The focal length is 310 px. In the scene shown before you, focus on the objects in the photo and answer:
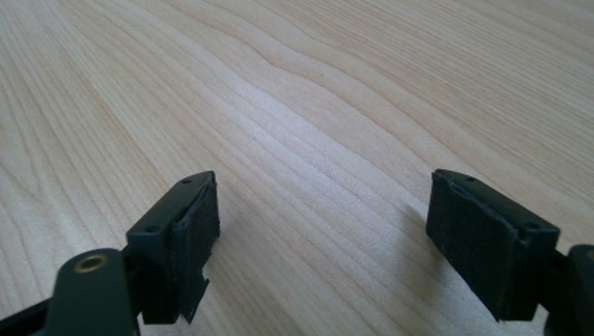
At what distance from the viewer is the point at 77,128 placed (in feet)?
0.41

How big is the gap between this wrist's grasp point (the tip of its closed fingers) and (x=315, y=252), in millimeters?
25

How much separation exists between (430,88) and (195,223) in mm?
117

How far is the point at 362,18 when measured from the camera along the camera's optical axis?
162mm

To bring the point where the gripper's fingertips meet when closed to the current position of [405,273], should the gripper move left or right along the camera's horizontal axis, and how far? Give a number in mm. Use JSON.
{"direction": "right", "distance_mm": 26}

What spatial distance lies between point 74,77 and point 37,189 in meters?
0.06

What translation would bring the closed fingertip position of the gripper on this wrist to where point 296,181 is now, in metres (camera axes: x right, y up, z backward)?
(-0.009, 0.001, -0.002)

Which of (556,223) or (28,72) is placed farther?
(28,72)

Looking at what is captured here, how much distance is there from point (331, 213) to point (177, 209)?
0.06 meters

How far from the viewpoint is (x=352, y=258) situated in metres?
0.10

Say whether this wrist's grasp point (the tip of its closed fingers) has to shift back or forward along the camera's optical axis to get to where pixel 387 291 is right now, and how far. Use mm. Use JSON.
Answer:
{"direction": "back", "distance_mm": 18}

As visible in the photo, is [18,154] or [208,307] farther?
[18,154]

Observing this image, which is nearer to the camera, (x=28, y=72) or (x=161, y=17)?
(x=28, y=72)

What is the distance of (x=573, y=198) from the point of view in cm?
11.0

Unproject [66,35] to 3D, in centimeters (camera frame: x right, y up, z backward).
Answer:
(-11.9, 6.8, -15.6)

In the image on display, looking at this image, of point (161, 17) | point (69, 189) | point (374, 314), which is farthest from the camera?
point (161, 17)

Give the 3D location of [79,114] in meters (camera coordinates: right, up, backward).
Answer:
(-0.093, 0.023, -0.130)

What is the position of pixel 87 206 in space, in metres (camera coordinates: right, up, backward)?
(-0.075, -0.014, -0.109)

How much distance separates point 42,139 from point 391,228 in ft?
0.46

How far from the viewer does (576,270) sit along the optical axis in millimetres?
53

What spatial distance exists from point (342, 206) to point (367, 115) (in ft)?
0.14

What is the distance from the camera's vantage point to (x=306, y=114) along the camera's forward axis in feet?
0.43

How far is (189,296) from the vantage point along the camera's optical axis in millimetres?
67

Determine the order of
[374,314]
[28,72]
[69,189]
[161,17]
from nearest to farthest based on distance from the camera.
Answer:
1. [374,314]
2. [69,189]
3. [28,72]
4. [161,17]

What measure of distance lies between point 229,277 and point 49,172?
82mm

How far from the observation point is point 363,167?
0.383ft

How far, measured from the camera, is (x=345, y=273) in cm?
9.8
